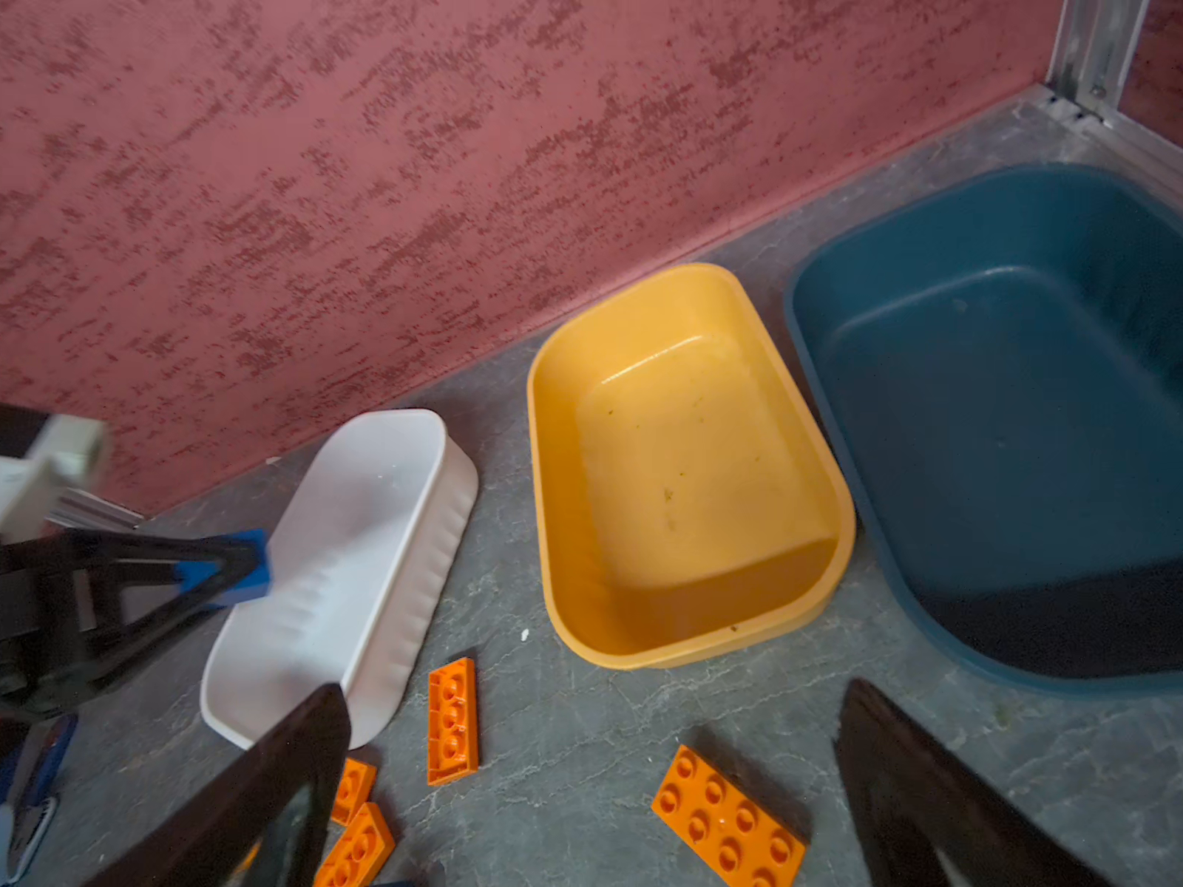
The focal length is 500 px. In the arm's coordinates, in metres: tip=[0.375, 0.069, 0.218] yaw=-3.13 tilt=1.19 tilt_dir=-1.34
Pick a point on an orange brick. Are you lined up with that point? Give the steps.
Orange brick: pixel (749, 848)
Where the gripper would land if it went straight down: (787, 795)
Error right in the image ~ -0.017 m
Error up in the image ~ -0.019 m
Image right, in the arm's axes = (cos(yaw), sin(yaw)) = (cos(-3.13), sin(-3.13)) = (-1.000, -0.012)
Image up, in the arm's axes = (-sin(yaw), cos(yaw)) = (0.012, -1.000)
Move = error right * image right + error up * image up = -0.017 * (-1.000, -0.012) + (-0.019) * (0.012, -1.000) = (0.017, 0.019) m
New position = tip + move = (0.375, 0.069) + (0.017, 0.019) = (0.392, 0.088) m
Length of the move = sqrt(0.017**2 + 0.019**2) = 0.025 m
Lined up (within 0.02 m)? 0.025 >= 0.02, so no
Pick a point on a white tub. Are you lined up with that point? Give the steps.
White tub: pixel (369, 531)
Where the gripper would land if it went straight down: (787, 795)
Error right in the image ~ -0.328 m
Error up in the image ~ 0.206 m
Image right, in the arm's axes = (cos(yaw), sin(yaw)) = (cos(-3.13), sin(-3.13)) = (-1.000, -0.012)
Image up, in the arm's axes = (-sin(yaw), cos(yaw)) = (0.012, -1.000)
Move = error right * image right + error up * image up = -0.328 * (-1.000, -0.012) + 0.206 * (0.012, -1.000) = (0.330, -0.202) m
New position = tip + move = (0.375, 0.069) + (0.330, -0.202) = (0.705, -0.133) m
Length of the move = sqrt(0.330**2 + (-0.202)**2) = 0.387 m
Lined up (within 0.02 m)? 0.387 >= 0.02, so no
